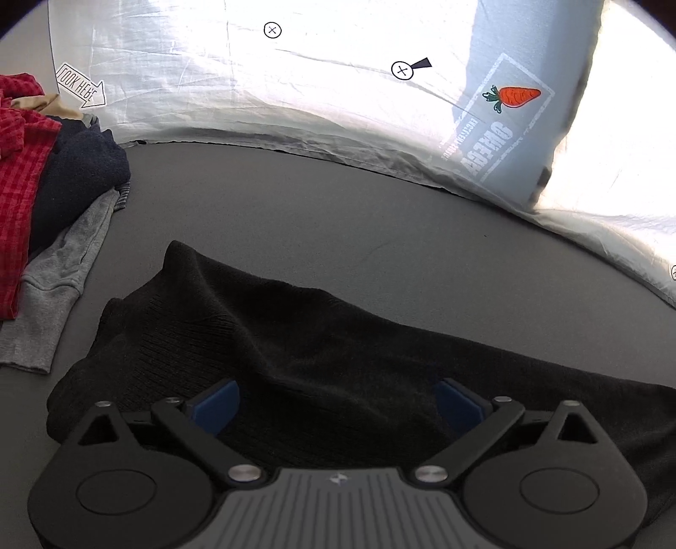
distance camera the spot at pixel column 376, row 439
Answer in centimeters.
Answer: 15.0 cm or so.
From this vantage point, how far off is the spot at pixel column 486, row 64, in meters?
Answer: It's roughly 0.252 m from the lens.
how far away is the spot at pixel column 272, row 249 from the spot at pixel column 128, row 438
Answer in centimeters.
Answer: I'd say 22.3 cm.
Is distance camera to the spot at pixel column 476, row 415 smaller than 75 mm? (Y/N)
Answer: N
